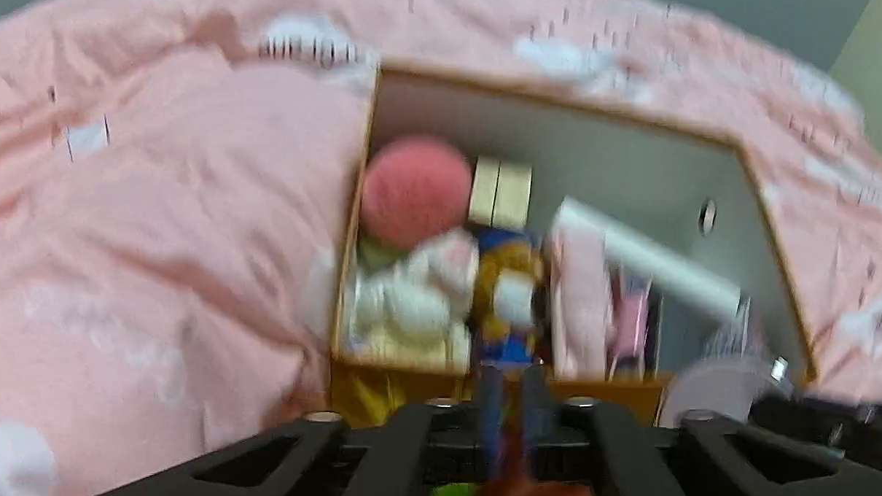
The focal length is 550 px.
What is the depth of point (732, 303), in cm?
38.0
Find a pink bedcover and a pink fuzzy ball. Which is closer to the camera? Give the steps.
Pink bedcover: pixel (140, 185), depth ~ 24.2 cm
Pink fuzzy ball: pixel (419, 181), depth ~ 34.5 cm
Depths: 24.2 < 34.5
Closer to the camera: pink bedcover
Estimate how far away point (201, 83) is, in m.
0.400
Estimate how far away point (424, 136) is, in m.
0.384
